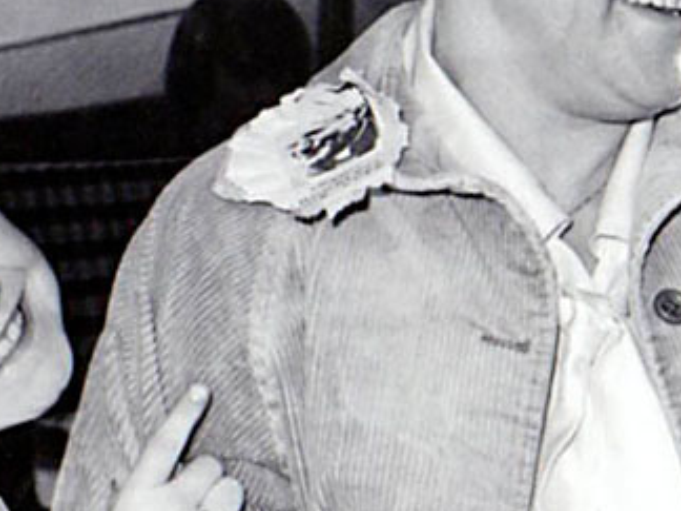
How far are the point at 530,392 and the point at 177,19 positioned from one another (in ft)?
1.54

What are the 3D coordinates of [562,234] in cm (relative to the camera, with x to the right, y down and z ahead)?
(16, -2, 177)

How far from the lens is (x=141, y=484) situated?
1988mm

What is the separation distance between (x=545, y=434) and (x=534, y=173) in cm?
19

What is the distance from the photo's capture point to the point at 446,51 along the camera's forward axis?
1818mm

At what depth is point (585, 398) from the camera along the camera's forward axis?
1.74m

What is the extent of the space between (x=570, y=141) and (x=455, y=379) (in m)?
0.19

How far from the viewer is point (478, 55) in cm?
179

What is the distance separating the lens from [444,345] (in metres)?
1.79

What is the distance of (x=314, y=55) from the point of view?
6.23ft

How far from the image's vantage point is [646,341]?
1.73m

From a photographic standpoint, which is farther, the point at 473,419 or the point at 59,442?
the point at 59,442

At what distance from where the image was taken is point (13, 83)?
220cm

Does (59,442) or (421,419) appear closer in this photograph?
(421,419)

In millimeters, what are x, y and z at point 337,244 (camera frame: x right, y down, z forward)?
(-2, -8, 1850)

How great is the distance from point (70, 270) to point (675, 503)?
25.1 inches

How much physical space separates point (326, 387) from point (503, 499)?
0.17 m

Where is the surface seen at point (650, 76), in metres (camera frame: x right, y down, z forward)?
(0.22, -0.13, 1.69)

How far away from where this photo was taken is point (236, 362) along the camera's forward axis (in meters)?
1.90

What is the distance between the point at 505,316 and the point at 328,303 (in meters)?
0.16
